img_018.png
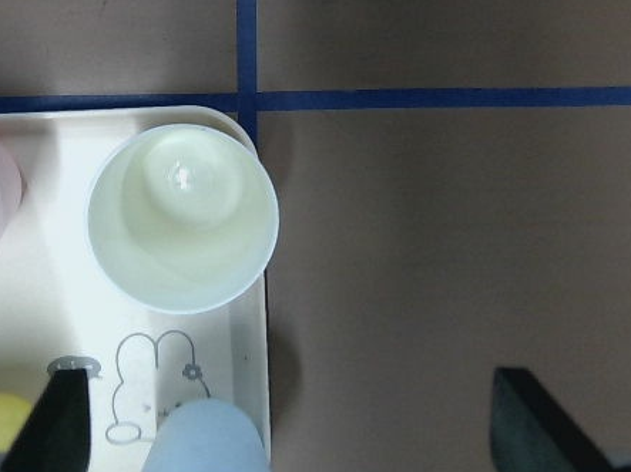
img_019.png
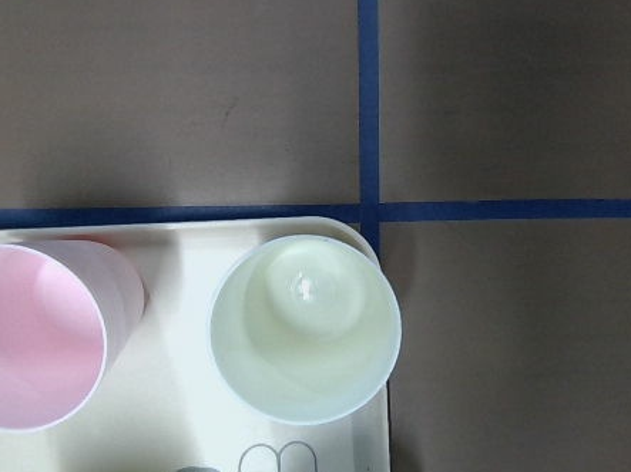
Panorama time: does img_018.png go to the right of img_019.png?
yes
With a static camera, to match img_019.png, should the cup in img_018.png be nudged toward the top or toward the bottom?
toward the bottom
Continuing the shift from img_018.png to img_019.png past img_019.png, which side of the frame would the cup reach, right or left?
right
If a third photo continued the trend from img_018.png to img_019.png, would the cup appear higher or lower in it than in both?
lower
